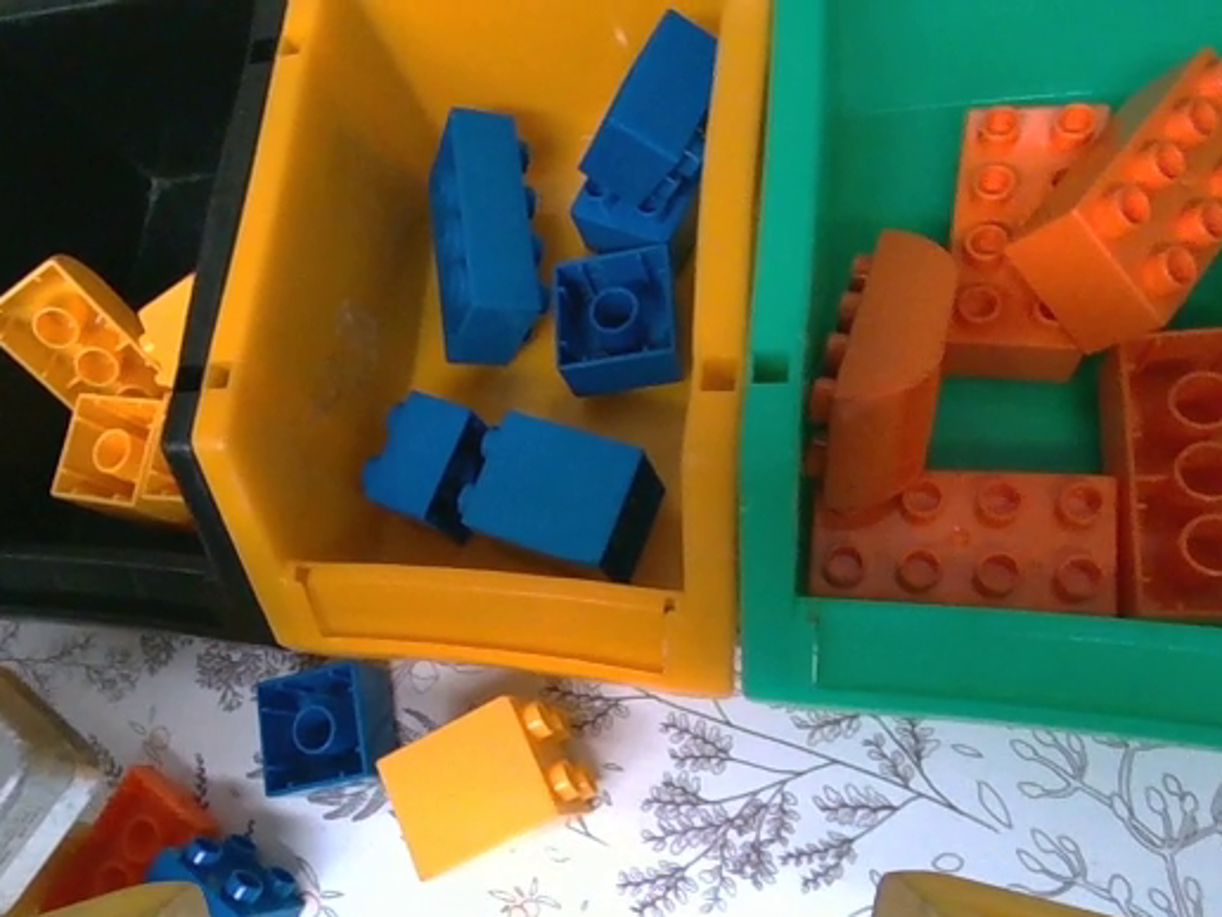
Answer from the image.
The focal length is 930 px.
Of the blue square brick at pixel <252, 899> and the black bin at pixel <93, 124>, the one farther from the camera is the black bin.
Seen from the camera, the orange-yellow bin at pixel <325, 332> lies at a depth of 238 millimeters.
The range from the camera to the green container at pixel <879, 81> is 245 millimeters.
In the real scene, the blue lego at pixel <493, 297> and the blue square brick at pixel <252, 899> are separated by 171 millimeters, point to point.
